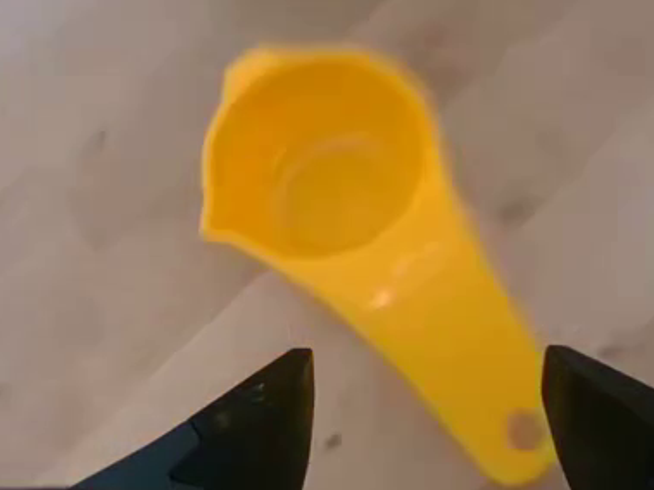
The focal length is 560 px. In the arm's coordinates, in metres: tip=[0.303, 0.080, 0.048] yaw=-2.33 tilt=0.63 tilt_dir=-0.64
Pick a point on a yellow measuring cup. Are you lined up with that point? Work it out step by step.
Yellow measuring cup: at (337, 192)
Where the gripper would land if it went straight down: (425, 391)
Error right in the picture ≈ -0.025 m
Error up in the picture ≈ 0.063 m
Picture right, in the arm's axes = (cos(yaw), sin(yaw)) = (cos(-2.33), sin(-2.33)) = (-0.688, -0.725)
Picture up, in the arm's axes = (-sin(yaw), cos(yaw)) = (0.725, -0.688)
Move = error right * picture right + error up * picture up = -0.025 * (-0.688, -0.725) + 0.063 * (0.725, -0.688) = (0.063, -0.025) m
New position = tip + move = (0.303, 0.080) + (0.063, -0.025) = (0.366, 0.055) m
Distance to move = sqrt(0.063^2 + (-0.025)^2) = 0.068 m
Lined up (within 0.02 m)? 0.068 >= 0.02, so no
